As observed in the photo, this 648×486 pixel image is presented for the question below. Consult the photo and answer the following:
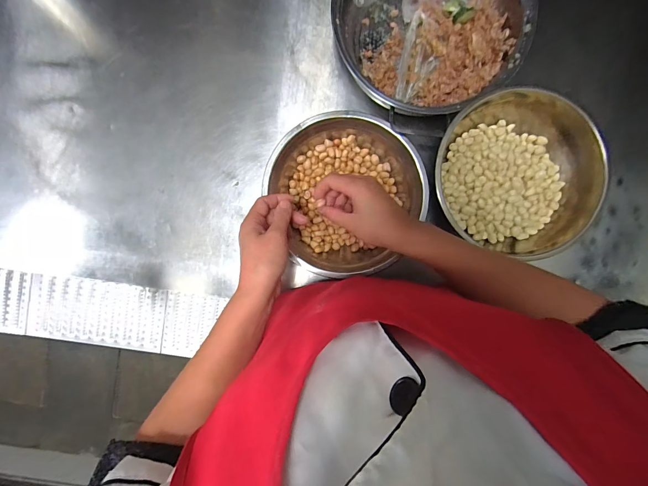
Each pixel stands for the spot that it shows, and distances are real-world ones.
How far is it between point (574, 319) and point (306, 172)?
14.40 inches

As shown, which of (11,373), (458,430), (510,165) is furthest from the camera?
(11,373)

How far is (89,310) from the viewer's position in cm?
131.3

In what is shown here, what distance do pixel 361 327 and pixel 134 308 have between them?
140.7 cm

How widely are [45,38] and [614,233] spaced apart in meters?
0.97

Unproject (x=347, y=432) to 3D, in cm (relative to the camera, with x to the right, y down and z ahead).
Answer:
(1.2, 9.7, 16.0)

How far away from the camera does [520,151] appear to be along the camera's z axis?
47.5cm

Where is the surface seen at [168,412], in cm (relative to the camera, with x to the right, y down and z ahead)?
(-14.4, 15.8, 29.2)

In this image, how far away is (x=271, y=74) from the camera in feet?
1.66

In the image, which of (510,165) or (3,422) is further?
(3,422)

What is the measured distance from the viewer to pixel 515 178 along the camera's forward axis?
1.532 feet

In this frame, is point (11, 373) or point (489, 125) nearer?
point (489, 125)

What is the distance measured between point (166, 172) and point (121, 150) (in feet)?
0.27

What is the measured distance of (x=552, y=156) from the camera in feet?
1.61

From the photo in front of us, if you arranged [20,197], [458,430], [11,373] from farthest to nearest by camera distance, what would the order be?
1. [11,373]
2. [20,197]
3. [458,430]

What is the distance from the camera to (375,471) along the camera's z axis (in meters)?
0.11

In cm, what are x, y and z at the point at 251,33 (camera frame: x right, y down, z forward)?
(-11.7, -33.7, 50.4)

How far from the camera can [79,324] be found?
132.2 cm

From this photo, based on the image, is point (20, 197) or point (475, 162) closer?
point (475, 162)

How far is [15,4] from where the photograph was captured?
0.51 metres

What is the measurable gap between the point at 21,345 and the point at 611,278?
198.2 centimetres

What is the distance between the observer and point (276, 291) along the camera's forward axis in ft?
1.18

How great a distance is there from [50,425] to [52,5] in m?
1.63
